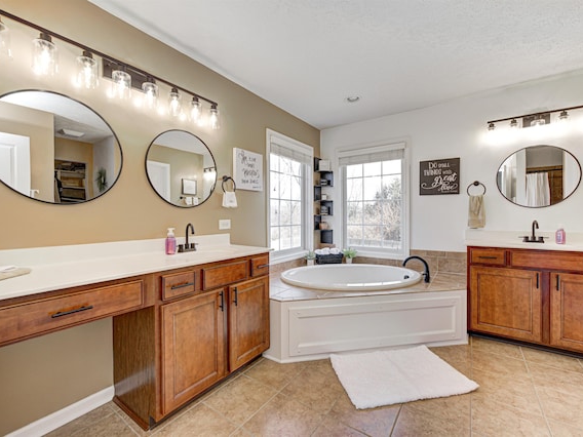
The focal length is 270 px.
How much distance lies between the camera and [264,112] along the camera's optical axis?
9.89ft

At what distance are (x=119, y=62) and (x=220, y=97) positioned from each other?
86cm

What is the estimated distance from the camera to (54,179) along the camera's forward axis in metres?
1.53

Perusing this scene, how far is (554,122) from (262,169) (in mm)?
2943

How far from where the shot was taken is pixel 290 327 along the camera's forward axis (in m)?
2.21

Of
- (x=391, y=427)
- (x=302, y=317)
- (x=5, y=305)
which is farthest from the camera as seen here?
(x=302, y=317)

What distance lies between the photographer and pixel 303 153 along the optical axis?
3679 mm

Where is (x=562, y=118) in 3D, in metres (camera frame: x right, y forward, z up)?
(2.57, 2.55, 0.95)

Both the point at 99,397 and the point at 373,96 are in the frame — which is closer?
the point at 99,397

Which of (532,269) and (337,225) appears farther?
(337,225)

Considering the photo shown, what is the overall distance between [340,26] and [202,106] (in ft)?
4.09

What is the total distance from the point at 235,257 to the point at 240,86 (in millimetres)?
1787

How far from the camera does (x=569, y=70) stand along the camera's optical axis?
2471 mm

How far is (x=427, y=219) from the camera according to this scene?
3301 millimetres

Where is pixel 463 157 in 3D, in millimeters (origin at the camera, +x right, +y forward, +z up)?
(1967, 3081, 698)

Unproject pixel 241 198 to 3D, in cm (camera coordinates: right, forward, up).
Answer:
(-50, 272, 20)

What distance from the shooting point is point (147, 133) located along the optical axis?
1956 mm

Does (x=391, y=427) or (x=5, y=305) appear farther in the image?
(x=391, y=427)

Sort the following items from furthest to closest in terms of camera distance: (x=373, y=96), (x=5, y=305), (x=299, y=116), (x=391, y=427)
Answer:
(x=299, y=116)
(x=373, y=96)
(x=391, y=427)
(x=5, y=305)

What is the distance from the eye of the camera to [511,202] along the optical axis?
283cm

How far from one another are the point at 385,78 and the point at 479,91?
45.6 inches

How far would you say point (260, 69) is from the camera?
2460 millimetres

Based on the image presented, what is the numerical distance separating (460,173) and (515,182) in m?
0.51
